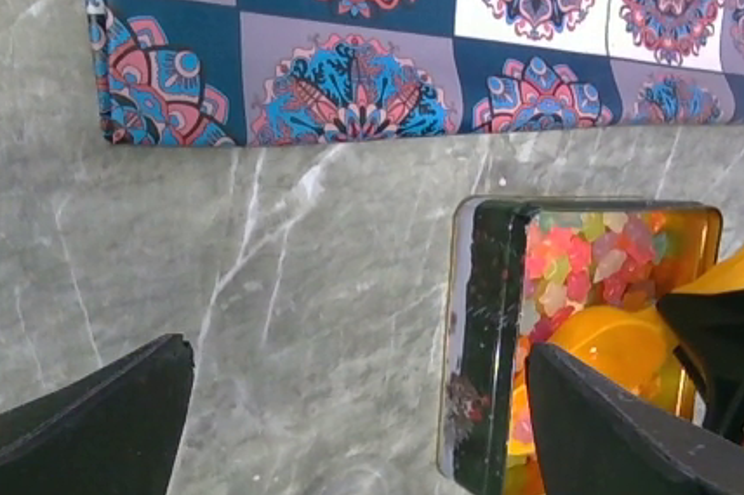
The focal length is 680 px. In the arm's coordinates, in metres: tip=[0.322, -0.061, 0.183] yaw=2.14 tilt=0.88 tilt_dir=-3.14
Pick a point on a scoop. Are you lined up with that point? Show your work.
Scoop: pixel (614, 339)
Spot straight below the gripper: (158, 254)
Offset right in the picture ≈ 0.227 m
Offset up in the picture ≈ -0.056 m
Picture right, in the arm's axes = (cos(yaw), sin(yaw)) = (cos(2.14), sin(2.14)) = (-0.539, 0.842)
Picture up, in the arm's axes = (-sin(yaw), cos(yaw)) = (-0.842, -0.539)
Move = offset right · picture right + offset up · picture up = 0.227 · (-0.539, 0.842) + (-0.056) · (-0.842, -0.539) = (-0.075, 0.221) m
Goal = tip + move = (0.322, -0.061) + (-0.075, 0.221) = (0.247, 0.160) m
Length of the move = √((-0.075)² + 0.221²) = 0.233 m
Lined up (within 0.02 m)? 0.233 ≥ 0.02, so no
